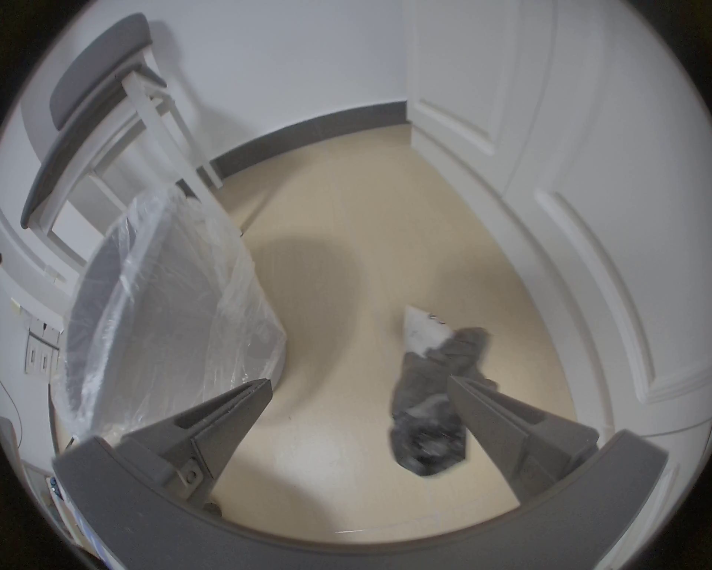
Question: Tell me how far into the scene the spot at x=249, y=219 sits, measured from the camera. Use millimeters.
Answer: 455

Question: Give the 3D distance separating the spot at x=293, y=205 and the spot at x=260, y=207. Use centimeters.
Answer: 10.5

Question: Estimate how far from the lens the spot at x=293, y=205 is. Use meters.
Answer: 0.449

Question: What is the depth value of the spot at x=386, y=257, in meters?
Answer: 0.338

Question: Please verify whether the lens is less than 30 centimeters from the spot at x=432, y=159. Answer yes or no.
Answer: no

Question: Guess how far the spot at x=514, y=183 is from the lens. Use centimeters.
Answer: 21.2

